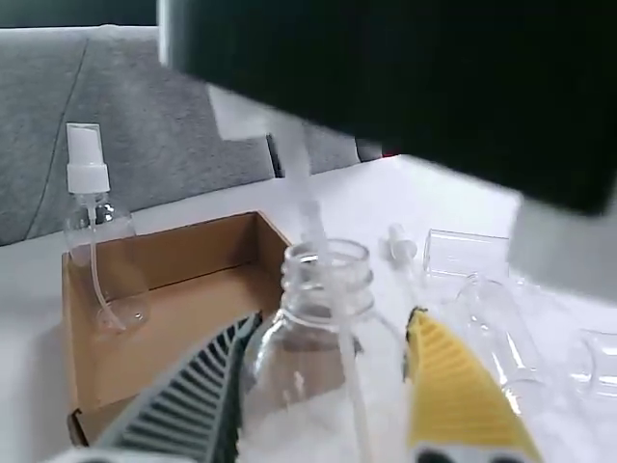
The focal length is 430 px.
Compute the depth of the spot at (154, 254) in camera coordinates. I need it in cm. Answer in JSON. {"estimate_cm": 33.0}
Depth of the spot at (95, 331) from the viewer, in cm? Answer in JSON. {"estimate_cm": 29.4}
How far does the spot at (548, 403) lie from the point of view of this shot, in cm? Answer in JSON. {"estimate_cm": 24.3}
